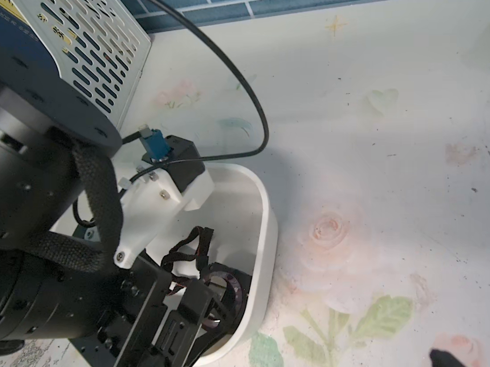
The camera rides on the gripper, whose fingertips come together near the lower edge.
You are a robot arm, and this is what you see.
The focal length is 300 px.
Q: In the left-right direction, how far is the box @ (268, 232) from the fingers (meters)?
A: Left: 0.021 meters.
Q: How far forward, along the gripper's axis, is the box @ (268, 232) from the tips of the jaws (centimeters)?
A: 16.6 centimeters.
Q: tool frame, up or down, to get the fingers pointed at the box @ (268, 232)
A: Down.
